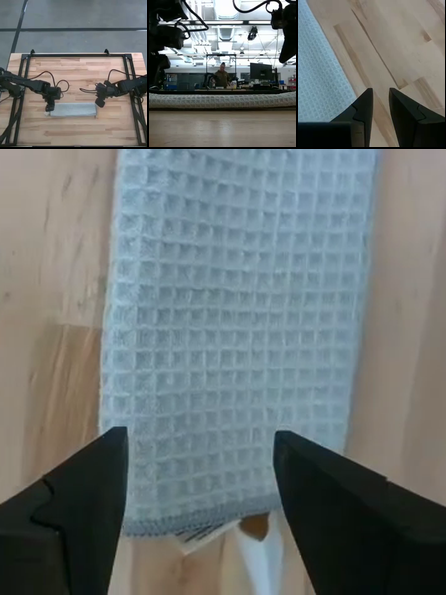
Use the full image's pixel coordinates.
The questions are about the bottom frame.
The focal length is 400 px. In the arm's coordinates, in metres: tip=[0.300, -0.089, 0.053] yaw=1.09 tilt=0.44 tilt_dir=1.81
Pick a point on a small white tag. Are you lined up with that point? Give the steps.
Small white tag: at (261, 562)
Going straight down, the gripper lands at: (170, 428)
Error right in the picture ≈ 0.054 m
Error up in the picture ≈ -0.070 m
Picture right, in the arm's axes = (cos(yaw), sin(yaw)) = (cos(1.09), sin(1.09)) = (0.462, 0.887)
Picture up, in the arm's axes = (-sin(yaw), cos(yaw)) = (-0.887, 0.462)
Move = error right · picture right + error up · picture up = 0.054 · (0.462, 0.887) + (-0.070) · (-0.887, 0.462) = (0.087, 0.016) m
New position = tip + move = (0.300, -0.089) + (0.087, 0.016) = (0.387, -0.073) m
Distance to move = √(0.087² + 0.016²) = 0.088 m
Lined up (within 0.02 m)? 0.088 ≥ 0.02, so no
